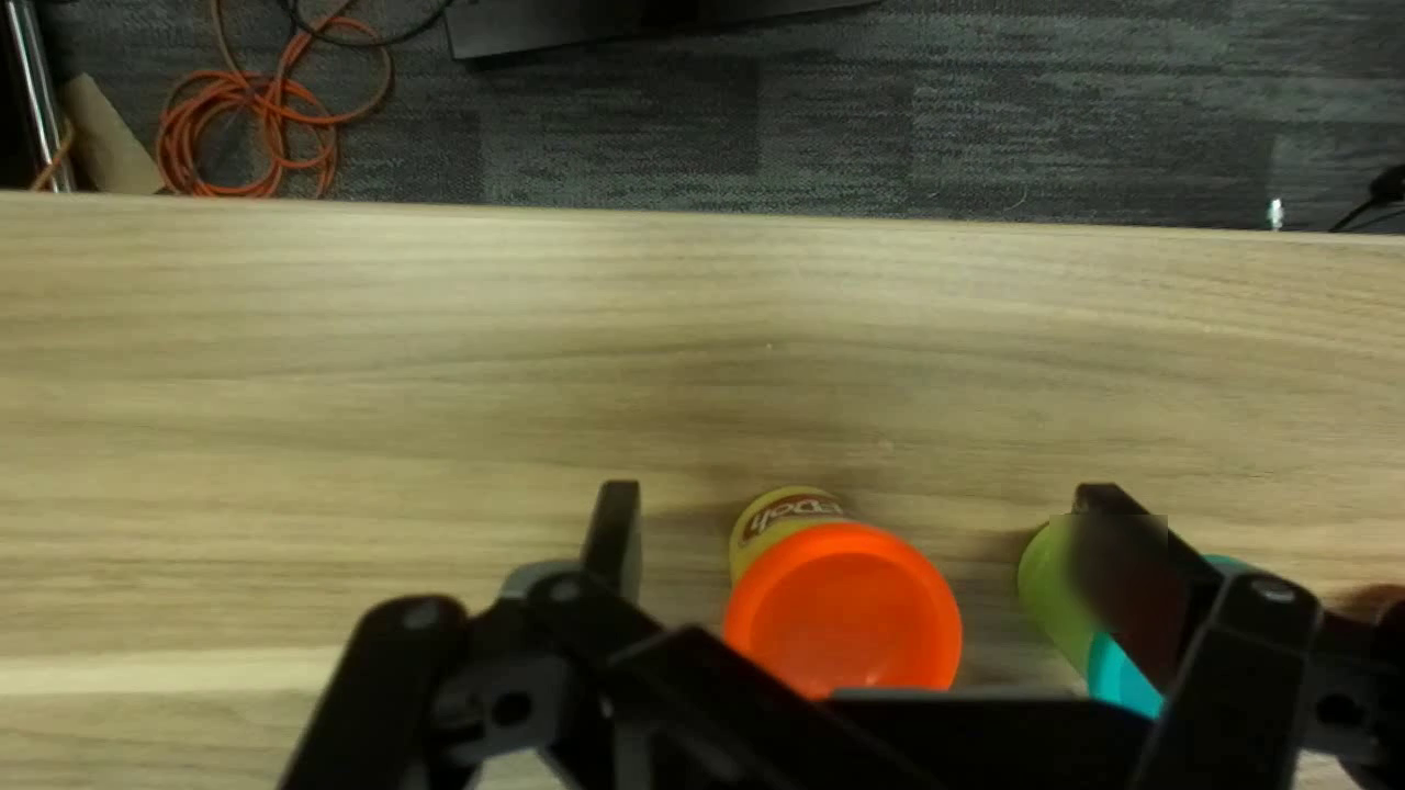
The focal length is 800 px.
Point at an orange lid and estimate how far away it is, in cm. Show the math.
Pixel: (841, 610)
Edges: (726, 617), (955, 601)
Apparent size = sqrt((955 - 726)^2 + (617 - 601)^2) = 230 px
Real size ≈ 4.9 cm
Distance from the camera = focal length * real size / apparent size = 800 * 4.9 / 230 = 17.0 cm
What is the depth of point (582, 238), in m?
0.20
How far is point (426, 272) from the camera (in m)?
0.20
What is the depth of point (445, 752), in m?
0.10
